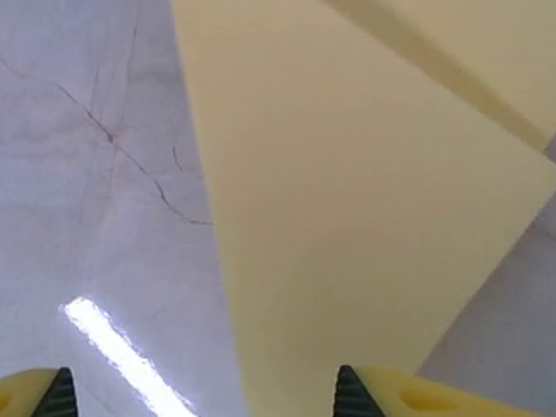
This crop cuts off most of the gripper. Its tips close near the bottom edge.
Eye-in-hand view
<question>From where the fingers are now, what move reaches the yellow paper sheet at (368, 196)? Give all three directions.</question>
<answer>You'd move 3.2 centimetres to the right, 0.6 centimetres up and 4.6 centimetres forward.</answer>
